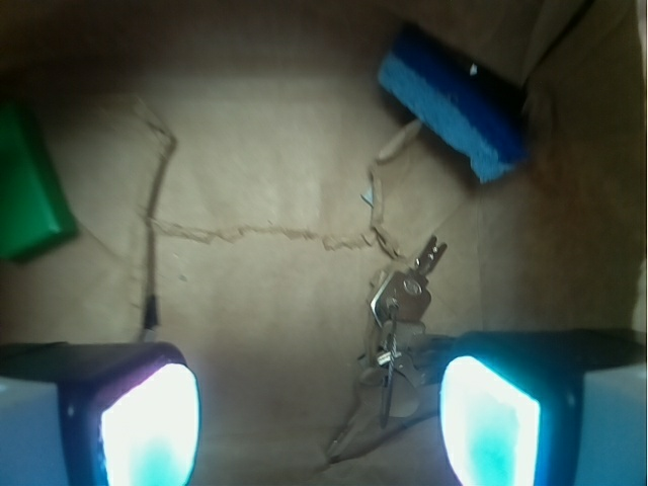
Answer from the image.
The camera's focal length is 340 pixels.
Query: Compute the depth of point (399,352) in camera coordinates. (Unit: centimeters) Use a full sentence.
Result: The distance between the lens and point (399,352) is 15.1 centimeters.
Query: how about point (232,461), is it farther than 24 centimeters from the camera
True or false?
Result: False
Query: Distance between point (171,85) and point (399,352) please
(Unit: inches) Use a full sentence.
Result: The estimated distance from point (399,352) to point (171,85) is 6.4 inches.
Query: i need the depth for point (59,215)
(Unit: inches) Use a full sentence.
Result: Point (59,215) sits 5.2 inches from the camera.
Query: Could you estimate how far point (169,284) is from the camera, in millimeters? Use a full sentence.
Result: Looking through the camera, point (169,284) is about 146 millimeters away.
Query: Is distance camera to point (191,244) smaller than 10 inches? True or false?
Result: True
